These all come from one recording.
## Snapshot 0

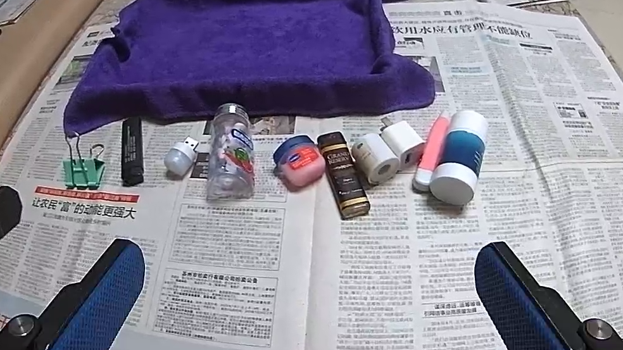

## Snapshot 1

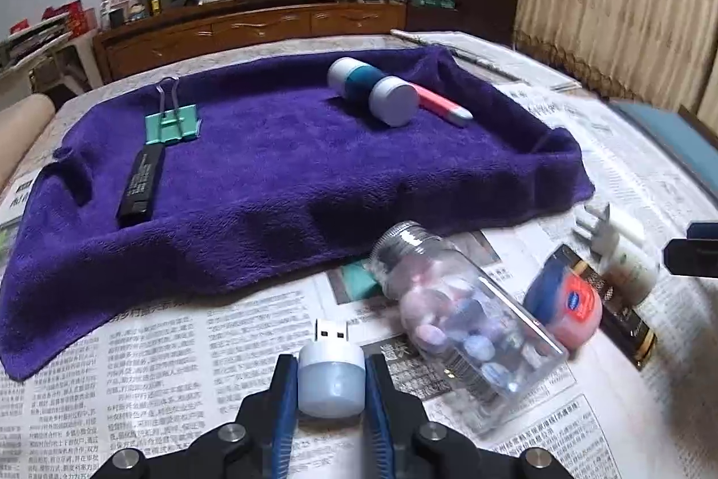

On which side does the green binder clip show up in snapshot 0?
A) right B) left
B
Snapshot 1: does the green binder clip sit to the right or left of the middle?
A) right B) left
B
